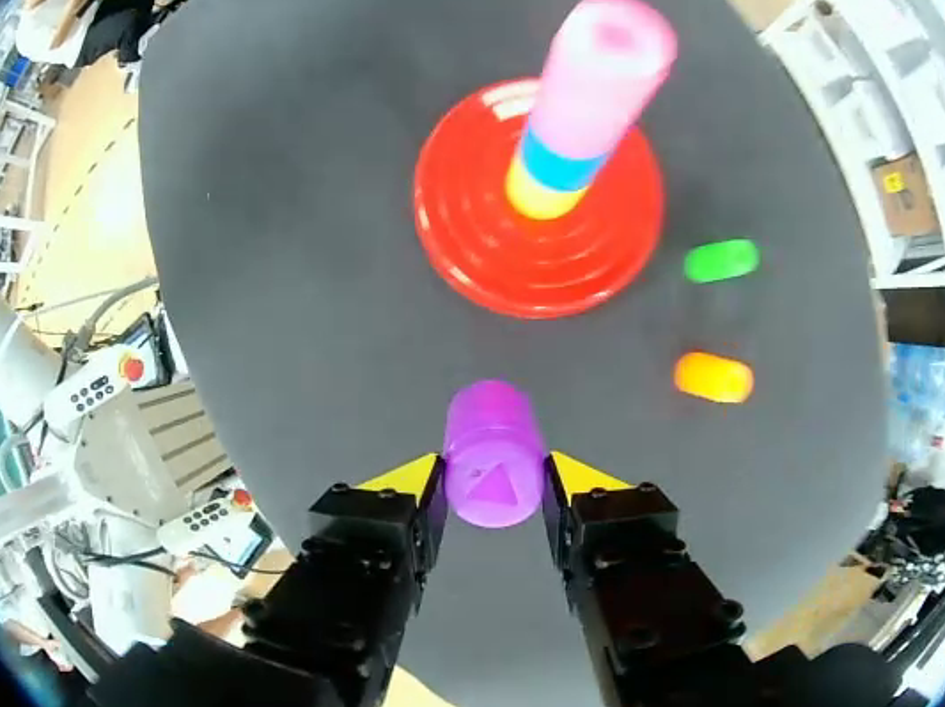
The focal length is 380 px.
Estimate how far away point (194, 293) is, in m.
0.241
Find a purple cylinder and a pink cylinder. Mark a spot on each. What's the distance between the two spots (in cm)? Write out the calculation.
Purple cylinder: at (495, 445), depth ≈ 10.1 cm
Pink cylinder: at (612, 52), depth ≈ 8.6 cm
Difference across the image ≈ 11.9 cm
Depth difference = 10.1 − 8.6 = 1.5 cm
Straight-line distance = √(difference across the image² + depth difference²) = √(11.9² + 1.5²) = 12.0 cm
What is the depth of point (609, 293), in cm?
24.2
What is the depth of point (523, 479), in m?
0.101
